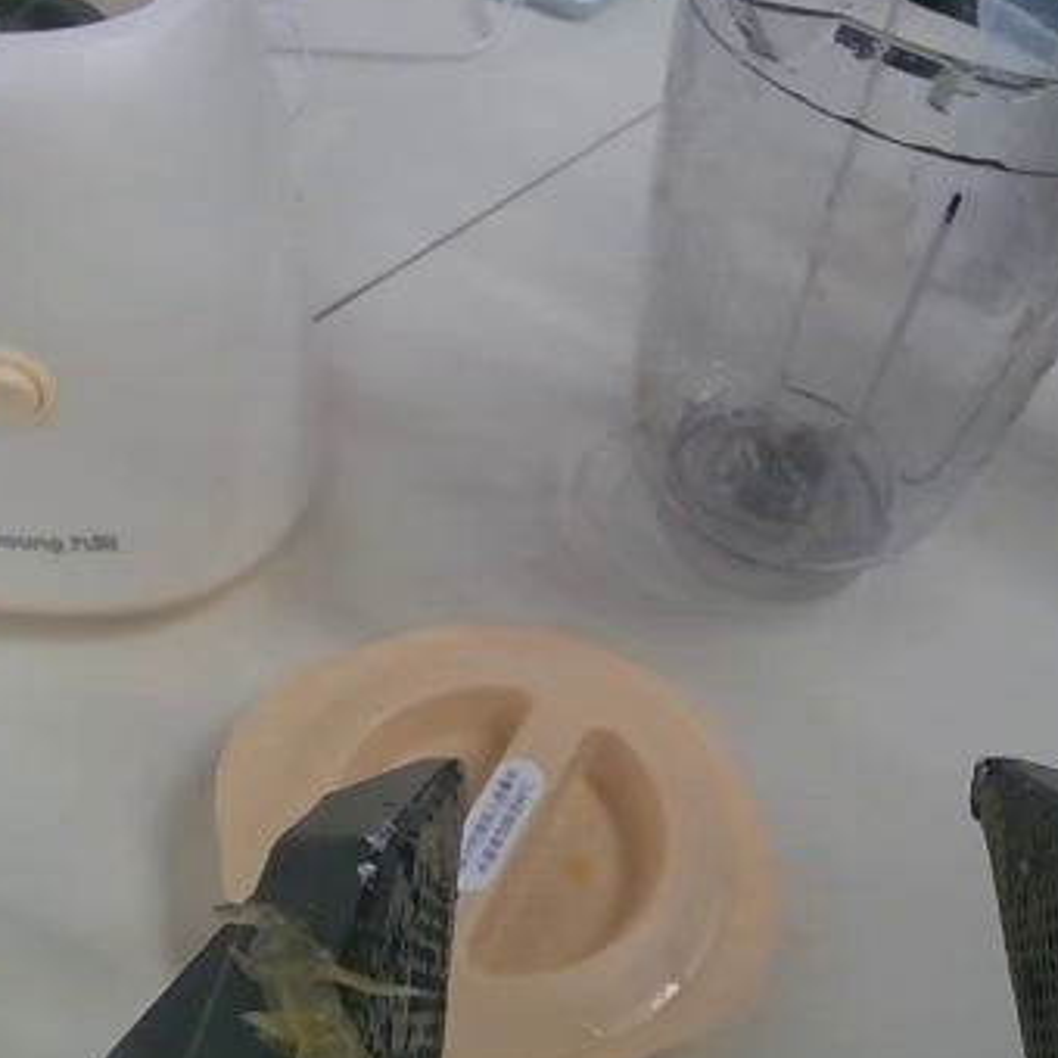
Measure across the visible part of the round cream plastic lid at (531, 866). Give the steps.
Actual size ≈ 13.3 cm
Edge pixels: (320, 666), (704, 1029)
Size in pixels = √((704 − 320)² + (1029 − 666)²) = 528 px
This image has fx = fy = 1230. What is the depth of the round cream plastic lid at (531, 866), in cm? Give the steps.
Distance from the camera = focal length × actual size / size in pixels = 1230 × 13.3 / 528 = 31.0 cm
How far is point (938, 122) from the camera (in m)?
0.238
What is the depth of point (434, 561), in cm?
37.0
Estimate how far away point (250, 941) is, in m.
0.069
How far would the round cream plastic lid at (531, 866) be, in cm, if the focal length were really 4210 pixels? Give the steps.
Distance from the camera = focal length × actual size / size in pixels = 4210 × 13.3 / 528 = 106.0 cm
